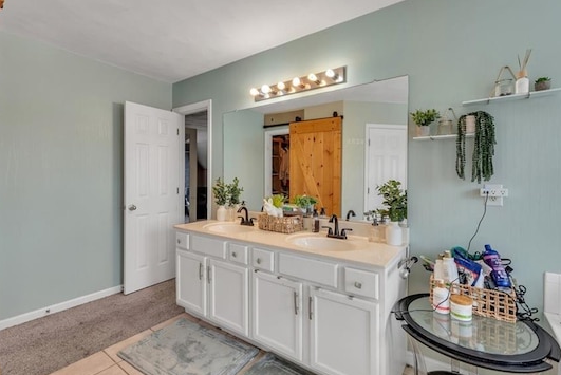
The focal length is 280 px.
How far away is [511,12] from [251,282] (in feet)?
7.68

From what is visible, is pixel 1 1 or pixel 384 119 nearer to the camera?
pixel 1 1

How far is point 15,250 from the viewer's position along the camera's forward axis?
8.28ft

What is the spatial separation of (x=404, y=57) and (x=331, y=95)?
1.93ft

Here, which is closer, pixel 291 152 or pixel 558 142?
pixel 558 142

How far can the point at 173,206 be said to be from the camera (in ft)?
11.7

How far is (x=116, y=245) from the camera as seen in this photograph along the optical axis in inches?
126

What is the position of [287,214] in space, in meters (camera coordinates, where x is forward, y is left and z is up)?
(2.53, -0.07, -0.24)

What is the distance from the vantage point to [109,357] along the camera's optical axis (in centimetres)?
209

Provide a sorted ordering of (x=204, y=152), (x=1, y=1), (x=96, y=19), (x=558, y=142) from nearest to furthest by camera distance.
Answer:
(x=1, y=1) → (x=558, y=142) → (x=96, y=19) → (x=204, y=152)

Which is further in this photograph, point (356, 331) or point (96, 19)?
point (96, 19)

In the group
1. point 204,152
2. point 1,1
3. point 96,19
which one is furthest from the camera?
point 204,152

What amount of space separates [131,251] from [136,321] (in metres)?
0.82

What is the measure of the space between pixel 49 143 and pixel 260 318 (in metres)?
2.51

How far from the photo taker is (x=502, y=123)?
162cm

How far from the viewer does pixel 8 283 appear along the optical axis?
8.22 ft

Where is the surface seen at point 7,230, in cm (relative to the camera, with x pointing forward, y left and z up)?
(248, 233, -37)

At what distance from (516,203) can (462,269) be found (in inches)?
19.6

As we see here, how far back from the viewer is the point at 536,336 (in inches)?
51.1

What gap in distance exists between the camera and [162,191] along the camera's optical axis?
3.42 meters

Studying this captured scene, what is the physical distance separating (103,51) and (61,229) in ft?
5.83

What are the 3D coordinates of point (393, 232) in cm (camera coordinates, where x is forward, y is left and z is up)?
(189, -76, -30)

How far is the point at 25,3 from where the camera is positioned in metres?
2.00
